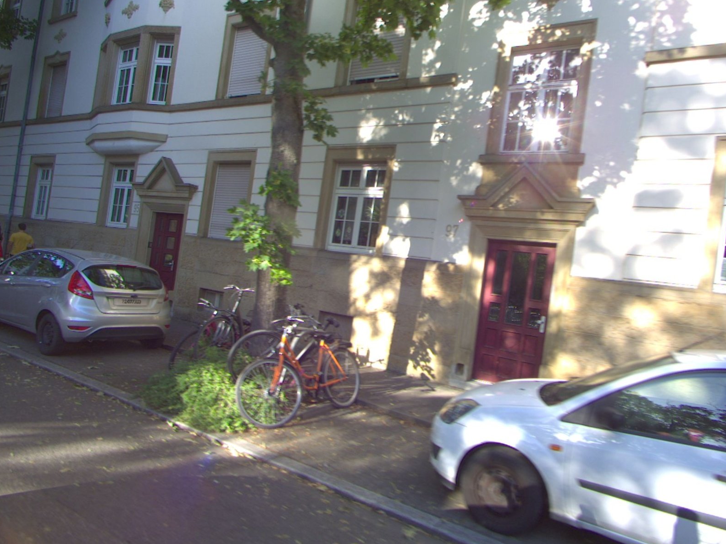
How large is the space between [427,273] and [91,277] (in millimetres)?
5024

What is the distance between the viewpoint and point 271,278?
5377mm

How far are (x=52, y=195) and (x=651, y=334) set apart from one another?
1635 centimetres

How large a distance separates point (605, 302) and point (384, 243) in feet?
12.3

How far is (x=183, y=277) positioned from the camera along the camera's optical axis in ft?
36.0

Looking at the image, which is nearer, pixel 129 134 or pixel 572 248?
pixel 572 248

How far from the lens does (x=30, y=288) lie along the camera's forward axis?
698 centimetres

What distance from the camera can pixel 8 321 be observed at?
7.35 meters

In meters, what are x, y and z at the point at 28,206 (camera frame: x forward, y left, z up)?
(15.55, 10.81, 2.02)

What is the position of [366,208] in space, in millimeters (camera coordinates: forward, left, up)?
(9201, -77, 1226)

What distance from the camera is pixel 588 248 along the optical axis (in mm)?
6394

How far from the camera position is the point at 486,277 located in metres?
7.32

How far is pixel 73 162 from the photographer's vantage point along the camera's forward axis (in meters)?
14.2

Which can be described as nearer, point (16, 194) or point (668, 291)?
point (668, 291)

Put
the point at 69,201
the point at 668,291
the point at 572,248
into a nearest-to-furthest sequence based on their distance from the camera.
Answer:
the point at 668,291 → the point at 572,248 → the point at 69,201

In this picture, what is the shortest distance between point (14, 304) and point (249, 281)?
388 centimetres

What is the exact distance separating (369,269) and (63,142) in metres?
11.8

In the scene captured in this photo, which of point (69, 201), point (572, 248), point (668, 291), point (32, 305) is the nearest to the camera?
point (668, 291)

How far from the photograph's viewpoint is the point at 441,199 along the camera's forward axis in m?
7.70

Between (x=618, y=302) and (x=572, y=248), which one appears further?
(x=572, y=248)

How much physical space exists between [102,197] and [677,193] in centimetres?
1366

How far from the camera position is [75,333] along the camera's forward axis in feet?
21.1

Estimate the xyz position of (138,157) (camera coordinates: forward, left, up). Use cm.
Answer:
(1239, 586, 289)
